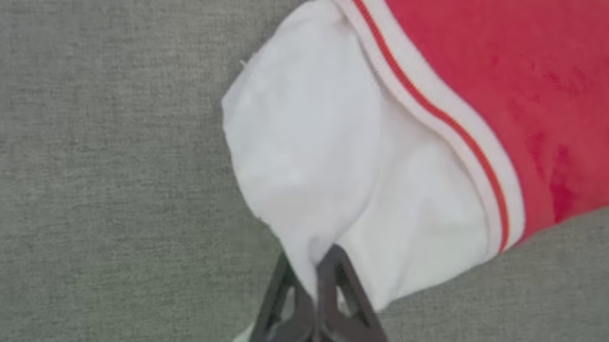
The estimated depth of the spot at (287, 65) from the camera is 5.6 inches.
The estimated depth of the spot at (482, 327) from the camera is 6.5 inches.
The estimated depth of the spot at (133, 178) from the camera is 5.8 inches.
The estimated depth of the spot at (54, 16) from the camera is 5.9 inches.
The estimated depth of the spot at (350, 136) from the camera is 5.4 inches.
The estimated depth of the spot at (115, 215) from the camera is 5.8 inches.
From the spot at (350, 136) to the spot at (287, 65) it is 1.1 inches.
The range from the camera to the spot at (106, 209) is 5.8 inches.
